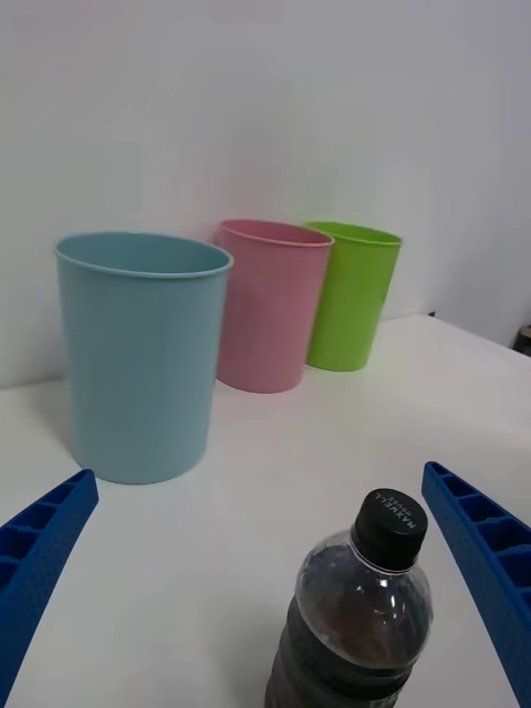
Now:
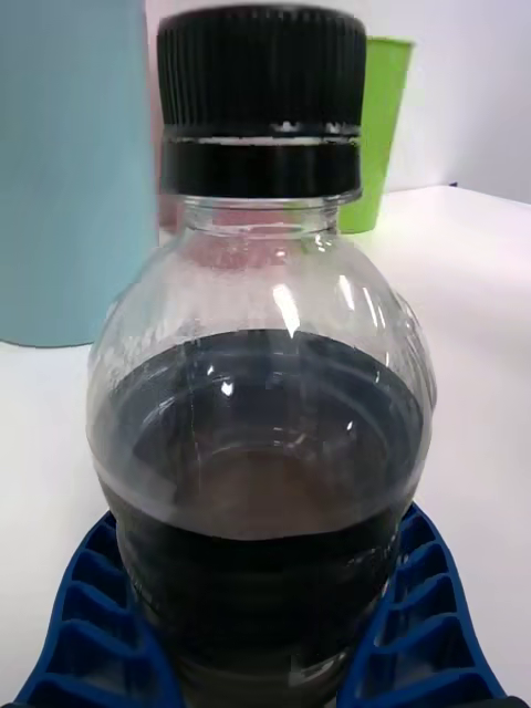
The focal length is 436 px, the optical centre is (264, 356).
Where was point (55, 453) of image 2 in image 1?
[154, 582]
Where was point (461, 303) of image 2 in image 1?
[432, 454]
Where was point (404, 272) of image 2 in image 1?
[389, 418]
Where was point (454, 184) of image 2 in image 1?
[431, 313]
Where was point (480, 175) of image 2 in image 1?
[454, 306]
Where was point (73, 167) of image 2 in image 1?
[175, 375]
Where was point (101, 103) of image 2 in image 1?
[199, 336]
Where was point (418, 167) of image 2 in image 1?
[403, 303]
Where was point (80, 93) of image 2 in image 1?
[189, 334]
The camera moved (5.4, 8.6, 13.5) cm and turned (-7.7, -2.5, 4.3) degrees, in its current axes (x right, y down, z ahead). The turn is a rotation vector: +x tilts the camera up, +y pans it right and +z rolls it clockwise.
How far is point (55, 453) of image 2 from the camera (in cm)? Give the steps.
Match in image 1: (154, 582)
Lens distortion: small
With the camera's turn undone = (154, 582) rotated by (7.7, 2.5, -4.3) degrees = (194, 517)
Shift in x = 194 − 55 = 139 px
Pixels from centre = 194 − 264 = -70 px
Depth = (focal length × move right − pixels from centre × move ahead) ÷ shift = (436 × 5.4 − (-70) × 13.5) ÷ 139 = (2354.4 − (-945)) ÷ 139 = 3299.4 ÷ 139 = 23.7 cm
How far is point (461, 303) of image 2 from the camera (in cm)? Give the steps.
Match in image 1: (432, 454)
Lens distortion: small
With the camera's turn undone = (432, 454) rotated by (7.7, 2.5, -4.3) degrees = (456, 382)
Shift in y = 382 − 303 = 79 px
Pixels from centre = 382 − 356 = 26 px
Depth = (focal length × move down − pixels from centre × move ahead) ÷ shift = (436 × 8.6 − 26 × 13.5) ÷ 79 = (3749.6 − 351) ÷ 79 = 3398.6 ÷ 79 = 43.0 cm
